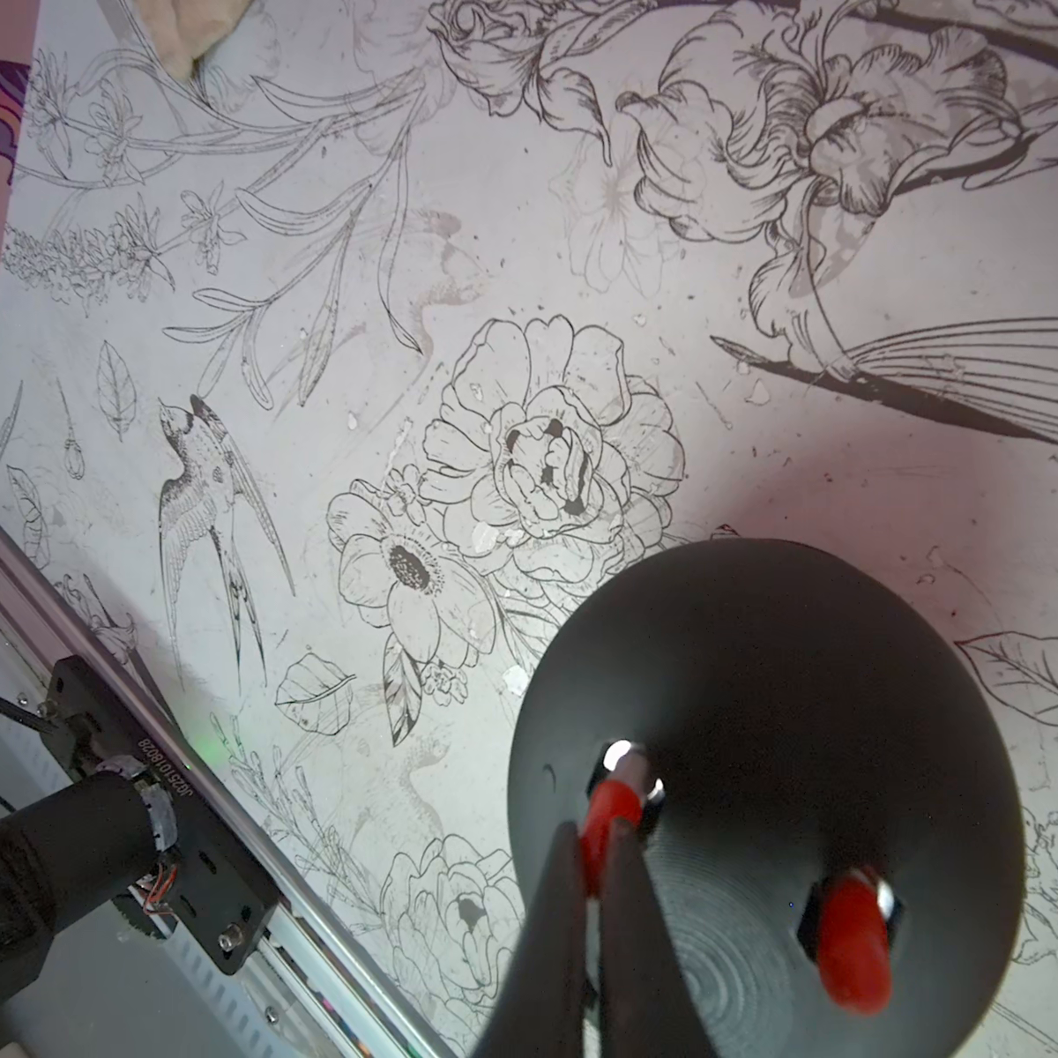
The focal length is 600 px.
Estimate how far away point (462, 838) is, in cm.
27.4
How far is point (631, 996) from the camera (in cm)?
6.3
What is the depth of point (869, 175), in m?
0.18
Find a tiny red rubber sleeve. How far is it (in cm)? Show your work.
Pixel: (854, 967)
Edge pixels: (817, 947), (888, 942)
Size in the image = √((888 - 817)² + (947 - 942)²) = 71 px
Real size ≈ 1.0 cm
Distance = focal length · real size / size in the image = 600 · 1.0 / 71 = 8.5 cm
